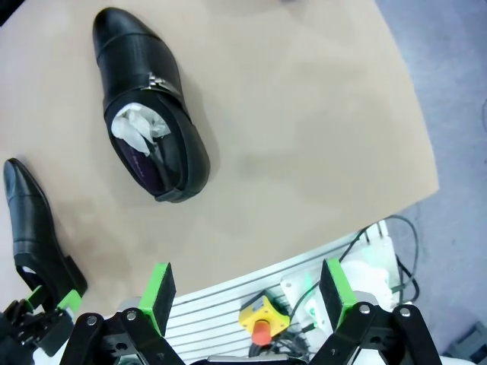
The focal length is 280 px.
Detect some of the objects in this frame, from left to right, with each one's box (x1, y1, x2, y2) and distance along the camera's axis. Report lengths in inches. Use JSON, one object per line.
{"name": "black leather shoe", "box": [4, 158, 88, 311], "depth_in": 12.8}
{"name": "black leather shoe", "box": [93, 8, 210, 202], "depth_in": 10.2}
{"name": "white tissue paper", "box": [111, 103, 170, 157], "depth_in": 10.9}

